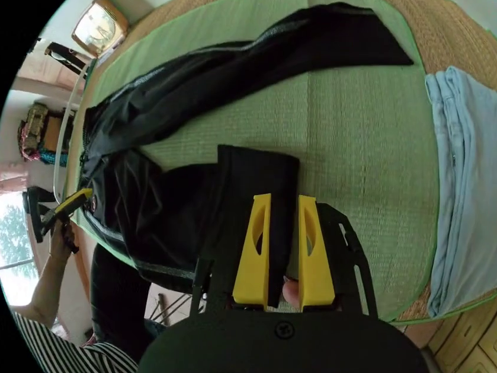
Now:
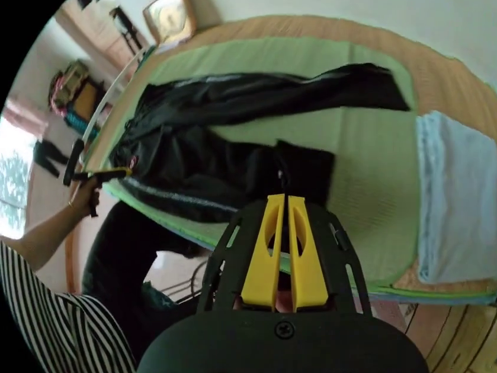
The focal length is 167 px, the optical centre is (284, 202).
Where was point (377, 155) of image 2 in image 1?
[372, 145]
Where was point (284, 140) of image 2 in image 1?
[227, 145]
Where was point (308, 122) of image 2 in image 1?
[256, 110]
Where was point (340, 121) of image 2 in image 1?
[307, 98]
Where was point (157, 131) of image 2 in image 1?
[101, 165]
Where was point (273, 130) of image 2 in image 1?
[212, 134]
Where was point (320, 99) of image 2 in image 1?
[270, 68]
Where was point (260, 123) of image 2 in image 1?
[192, 129]
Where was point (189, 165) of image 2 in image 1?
[134, 203]
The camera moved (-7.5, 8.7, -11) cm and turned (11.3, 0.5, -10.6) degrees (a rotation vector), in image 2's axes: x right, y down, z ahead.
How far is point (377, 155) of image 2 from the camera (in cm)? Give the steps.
In image 1: (372, 145)
Lens distortion: too large to triangulate
Depth ≈ 31.7 cm
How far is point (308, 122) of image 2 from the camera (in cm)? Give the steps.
In image 1: (256, 110)
Lens distortion: too large to triangulate
Depth ≈ 34.9 cm
